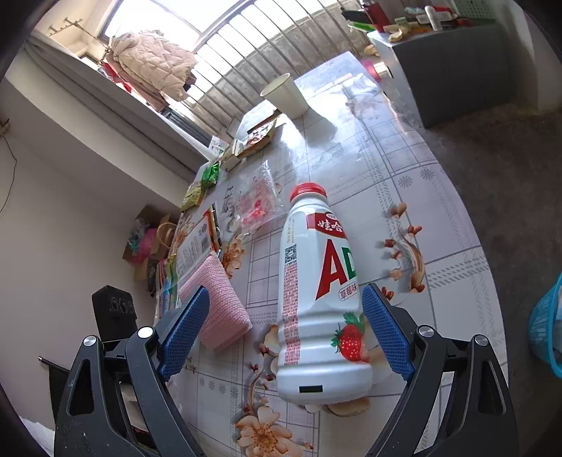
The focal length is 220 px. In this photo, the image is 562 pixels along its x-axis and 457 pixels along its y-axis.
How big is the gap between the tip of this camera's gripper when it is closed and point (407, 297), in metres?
0.092

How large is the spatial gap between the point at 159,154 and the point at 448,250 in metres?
1.445

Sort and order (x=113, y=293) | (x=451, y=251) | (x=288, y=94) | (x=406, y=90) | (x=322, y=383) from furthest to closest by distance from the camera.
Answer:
(x=406, y=90) > (x=288, y=94) > (x=113, y=293) > (x=451, y=251) > (x=322, y=383)

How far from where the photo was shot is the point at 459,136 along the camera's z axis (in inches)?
22.92

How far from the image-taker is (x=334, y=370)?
0.097 metres

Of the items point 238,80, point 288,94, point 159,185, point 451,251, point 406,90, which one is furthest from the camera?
point 238,80

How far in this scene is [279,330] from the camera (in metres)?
0.135

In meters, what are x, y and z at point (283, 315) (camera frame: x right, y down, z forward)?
(-0.002, 0.056, 0.136)

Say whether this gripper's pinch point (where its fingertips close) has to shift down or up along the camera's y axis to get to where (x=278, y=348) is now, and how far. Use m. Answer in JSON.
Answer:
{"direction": "down", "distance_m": 0.081}

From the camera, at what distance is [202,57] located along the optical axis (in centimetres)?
144.0

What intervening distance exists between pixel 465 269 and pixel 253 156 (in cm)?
41.7

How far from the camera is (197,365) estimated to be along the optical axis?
0.252 m

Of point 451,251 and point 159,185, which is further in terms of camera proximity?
point 159,185

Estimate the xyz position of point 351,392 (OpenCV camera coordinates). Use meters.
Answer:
(0.035, 0.089, 0.091)

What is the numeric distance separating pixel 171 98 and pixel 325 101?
1.679m

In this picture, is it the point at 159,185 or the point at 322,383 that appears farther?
the point at 159,185

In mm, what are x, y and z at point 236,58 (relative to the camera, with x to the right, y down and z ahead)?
(-470, -1598, 1483)

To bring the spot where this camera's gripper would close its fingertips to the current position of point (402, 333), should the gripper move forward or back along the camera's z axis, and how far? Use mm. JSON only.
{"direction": "back", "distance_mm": 60}

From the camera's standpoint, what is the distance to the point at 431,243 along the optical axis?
147 millimetres

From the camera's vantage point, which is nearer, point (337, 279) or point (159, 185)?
point (337, 279)

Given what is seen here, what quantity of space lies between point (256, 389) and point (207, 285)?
0.432ft

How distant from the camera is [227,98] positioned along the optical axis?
1.883 m

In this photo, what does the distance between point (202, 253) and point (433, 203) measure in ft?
1.150

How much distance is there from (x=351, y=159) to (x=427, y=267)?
6.31 inches

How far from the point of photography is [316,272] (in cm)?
13.9

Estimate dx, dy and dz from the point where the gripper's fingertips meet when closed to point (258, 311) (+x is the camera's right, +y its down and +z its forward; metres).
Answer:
(-0.034, 0.055, 0.103)

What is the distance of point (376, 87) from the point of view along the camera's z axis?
0.942 feet
